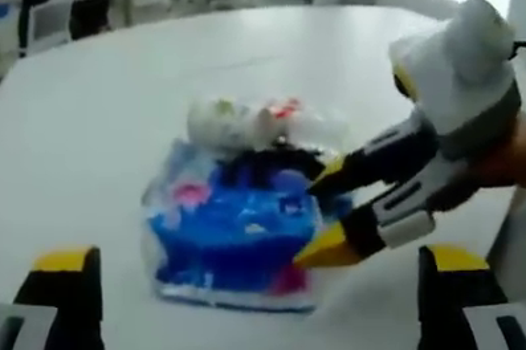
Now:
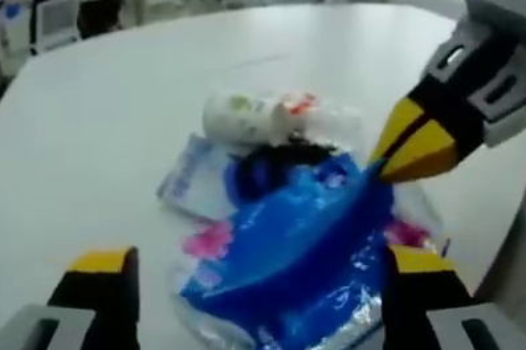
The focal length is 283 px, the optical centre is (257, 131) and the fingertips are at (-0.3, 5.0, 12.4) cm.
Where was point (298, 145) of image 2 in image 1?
[284, 149]
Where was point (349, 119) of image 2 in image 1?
[335, 124]
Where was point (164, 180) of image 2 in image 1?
[148, 186]
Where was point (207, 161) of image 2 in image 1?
[191, 166]
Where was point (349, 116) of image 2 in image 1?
[335, 120]
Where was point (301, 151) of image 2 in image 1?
[286, 156]
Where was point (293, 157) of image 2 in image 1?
[278, 161]
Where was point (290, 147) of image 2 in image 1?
[275, 152]
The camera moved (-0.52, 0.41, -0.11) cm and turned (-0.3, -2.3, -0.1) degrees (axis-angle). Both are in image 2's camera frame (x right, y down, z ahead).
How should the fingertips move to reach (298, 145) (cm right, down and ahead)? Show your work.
In image 1: (284, 149)
Lens distortion: small
Corrected for the turn = (284, 149) rotated by (0.3, 2.3, 0.1) degrees = (295, 148)
Disparity in x = 295 - 298 = -3 px, too small to triangulate
Estimated depth: about 32.8 cm
Right of the camera = (x - centre x) * depth / focal length = (298 - 257) * 32.8 / 283 = 4.8 cm
Down from the camera = (y - centre y) * depth / focal length = (145 - 131) * 32.8 / 283 = 1.6 cm
From the fingertips = (right, down, depth) - fingertips = (4.8, 1.6, 32.8) - (-0.3, 5.0, 12.4) = (5.1, -3.4, 20.4) cm
Between the fingers? no
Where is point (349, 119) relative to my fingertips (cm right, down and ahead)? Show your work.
In image 1: (335, 124)
Lens distortion: small
Corrected for the turn = (335, 124) rotated by (0.3, 2.3, 0.1) degrees = (347, 123)
Disparity in y = 123 - 119 = 4 px, too small to triangulate
Estimated depth: about 34.1 cm
Right of the camera: about 11.5 cm
Down from the camera: about -1.4 cm
From the fingertips = (right, down, depth) - fingertips = (11.5, -1.4, 34.1) - (-0.3, 5.0, 12.4) = (11.8, -6.4, 21.7) cm
Between the fingers? no
